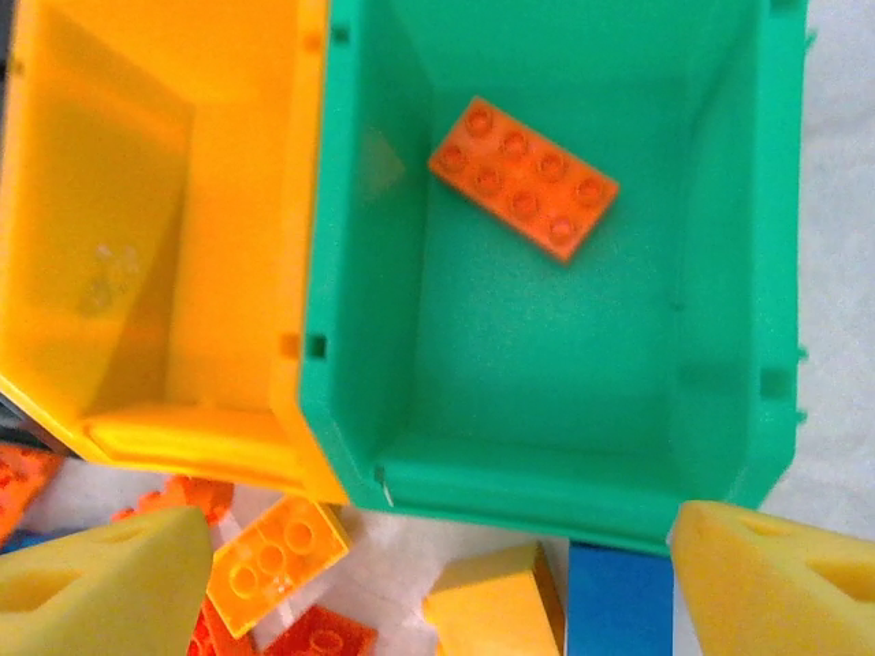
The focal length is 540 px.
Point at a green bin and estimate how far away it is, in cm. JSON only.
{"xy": [490, 383], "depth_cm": 21.0}
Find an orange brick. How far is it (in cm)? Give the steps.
Location: (551, 197)
Edge pixels: (453, 128), (594, 226)
Apparent size = √((594 - 453)² + (226 - 128)²) = 172 px
True size ≈ 6.4 cm
Distance from the camera = focal length · true size / apparent size = 540 · 6.4 / 172 = 20.1 cm
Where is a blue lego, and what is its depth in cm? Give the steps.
Location: (621, 591)
Edge pixels: (569, 599), (671, 601)
Apparent size = √((671 - 569)² + (601 - 599)²) = 102 px
True size ≈ 3.1 cm
Distance from the camera = focal length · true size / apparent size = 540 · 3.1 / 102 = 16.4 cm
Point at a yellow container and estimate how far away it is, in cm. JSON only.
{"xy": [162, 116], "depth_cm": 23.7}
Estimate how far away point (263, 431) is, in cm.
20.2
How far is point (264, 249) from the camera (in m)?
0.241
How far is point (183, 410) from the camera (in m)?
0.230
